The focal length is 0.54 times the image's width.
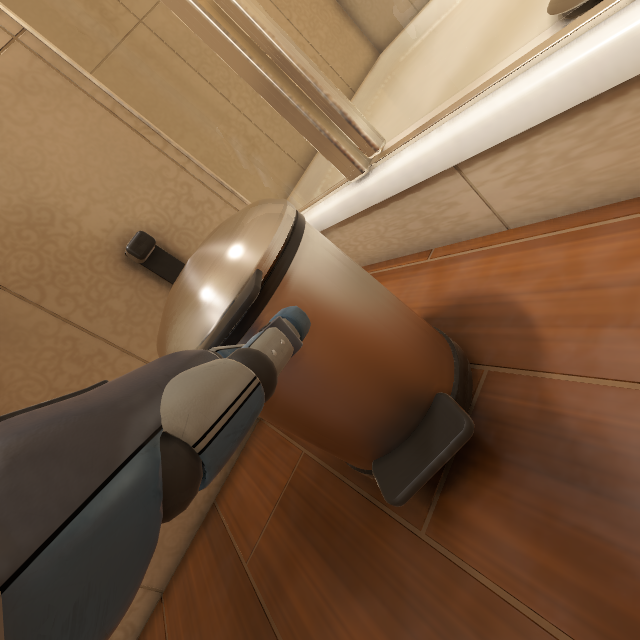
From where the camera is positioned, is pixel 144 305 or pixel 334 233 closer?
pixel 144 305

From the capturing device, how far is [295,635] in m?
0.33

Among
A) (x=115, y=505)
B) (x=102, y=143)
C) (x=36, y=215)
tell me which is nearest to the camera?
(x=115, y=505)

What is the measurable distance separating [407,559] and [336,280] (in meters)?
0.23

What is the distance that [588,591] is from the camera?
197mm

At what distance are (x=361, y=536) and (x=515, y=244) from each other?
34.0cm

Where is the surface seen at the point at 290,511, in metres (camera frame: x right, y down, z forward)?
(-0.036, 0.235, 0.437)

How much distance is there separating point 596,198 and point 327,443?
0.33 metres

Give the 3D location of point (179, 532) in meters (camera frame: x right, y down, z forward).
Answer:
(-0.230, 0.349, 0.584)

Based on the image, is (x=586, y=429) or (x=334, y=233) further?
(x=334, y=233)

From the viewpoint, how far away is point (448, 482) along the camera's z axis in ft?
0.97

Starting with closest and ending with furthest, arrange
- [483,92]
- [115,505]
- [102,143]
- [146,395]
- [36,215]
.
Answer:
1. [115,505]
2. [146,395]
3. [483,92]
4. [36,215]
5. [102,143]

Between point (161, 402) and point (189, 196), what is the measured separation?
594 millimetres

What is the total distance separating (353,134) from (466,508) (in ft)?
1.31

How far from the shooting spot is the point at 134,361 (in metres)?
0.56

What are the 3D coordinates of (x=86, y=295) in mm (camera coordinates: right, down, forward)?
(-346, -36, 528)

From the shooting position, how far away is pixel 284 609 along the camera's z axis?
1.177 ft

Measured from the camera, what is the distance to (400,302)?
1.060 ft

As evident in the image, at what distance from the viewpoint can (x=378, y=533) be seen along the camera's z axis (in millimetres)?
322

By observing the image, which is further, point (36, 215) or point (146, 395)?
point (36, 215)

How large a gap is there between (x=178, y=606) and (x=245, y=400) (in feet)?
1.99

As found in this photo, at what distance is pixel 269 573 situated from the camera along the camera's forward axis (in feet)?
1.33

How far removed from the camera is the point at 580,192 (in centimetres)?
32.7
